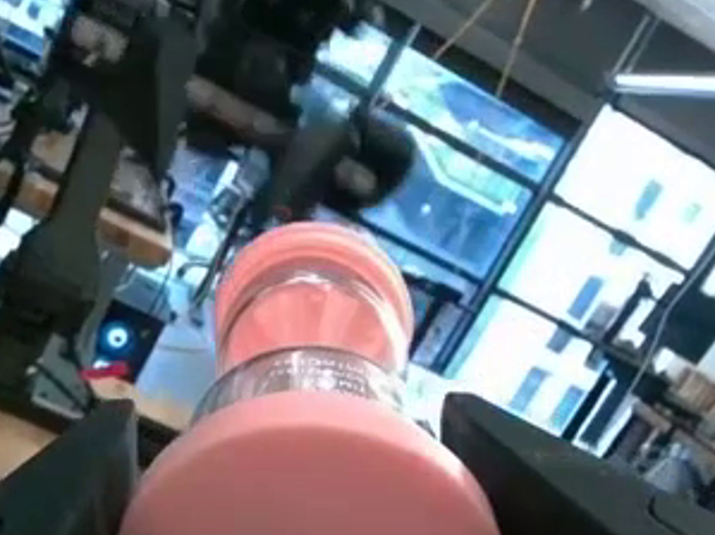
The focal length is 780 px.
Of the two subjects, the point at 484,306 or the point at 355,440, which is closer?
the point at 355,440

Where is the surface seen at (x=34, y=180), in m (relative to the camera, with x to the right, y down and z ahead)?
(-0.680, -0.187, 1.567)

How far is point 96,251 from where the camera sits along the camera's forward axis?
667mm

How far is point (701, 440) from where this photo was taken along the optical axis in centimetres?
349.6

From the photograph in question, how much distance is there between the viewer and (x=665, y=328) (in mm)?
4011

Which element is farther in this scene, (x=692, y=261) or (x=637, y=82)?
(x=692, y=261)

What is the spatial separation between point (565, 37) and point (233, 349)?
4921 millimetres

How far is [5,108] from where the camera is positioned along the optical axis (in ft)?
6.475

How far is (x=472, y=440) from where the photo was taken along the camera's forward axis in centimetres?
9.7

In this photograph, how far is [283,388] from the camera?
8.7 cm

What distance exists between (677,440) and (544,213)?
5.798 feet

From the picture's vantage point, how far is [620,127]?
16.322ft

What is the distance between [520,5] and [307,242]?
15.708ft

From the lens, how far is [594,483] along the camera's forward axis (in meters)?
0.081

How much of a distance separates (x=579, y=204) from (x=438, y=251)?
2.981ft

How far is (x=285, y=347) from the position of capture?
106mm

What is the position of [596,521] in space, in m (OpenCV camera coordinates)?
(0.021, 0.023, 0.074)

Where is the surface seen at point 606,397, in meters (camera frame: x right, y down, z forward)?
(1.241, 0.668, 4.177)

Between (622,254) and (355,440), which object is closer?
(355,440)

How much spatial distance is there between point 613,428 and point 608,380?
245mm

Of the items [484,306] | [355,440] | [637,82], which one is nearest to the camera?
[355,440]

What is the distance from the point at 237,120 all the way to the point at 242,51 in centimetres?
3.4

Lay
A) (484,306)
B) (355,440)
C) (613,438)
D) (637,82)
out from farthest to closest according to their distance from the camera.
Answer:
(484,306)
(637,82)
(613,438)
(355,440)
